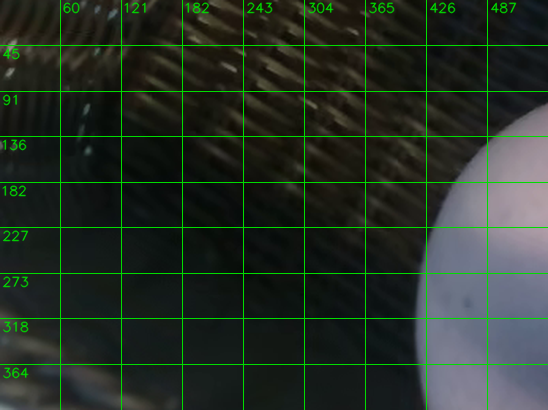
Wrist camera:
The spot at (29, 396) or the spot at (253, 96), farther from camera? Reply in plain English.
Between the spot at (29, 396) and the spot at (253, 96), the object deeper in the scene is the spot at (253, 96).
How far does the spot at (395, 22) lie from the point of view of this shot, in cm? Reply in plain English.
The camera is separated from the spot at (395, 22) by 26.3 centimetres.
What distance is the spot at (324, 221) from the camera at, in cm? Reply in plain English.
The scene depth at the spot at (324, 221) is 26.0 centimetres.
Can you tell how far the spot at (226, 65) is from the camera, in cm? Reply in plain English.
The spot at (226, 65) sits 27.2 centimetres from the camera.
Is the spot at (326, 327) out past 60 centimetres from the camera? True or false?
False.
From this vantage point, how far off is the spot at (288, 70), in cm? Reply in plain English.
The depth of the spot at (288, 70) is 26.8 centimetres.
